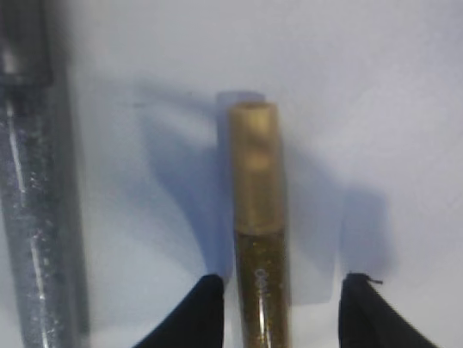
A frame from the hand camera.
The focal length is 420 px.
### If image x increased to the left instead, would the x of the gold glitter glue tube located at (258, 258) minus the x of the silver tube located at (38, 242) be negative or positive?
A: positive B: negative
B

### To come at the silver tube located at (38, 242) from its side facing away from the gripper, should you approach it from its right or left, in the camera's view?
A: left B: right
A

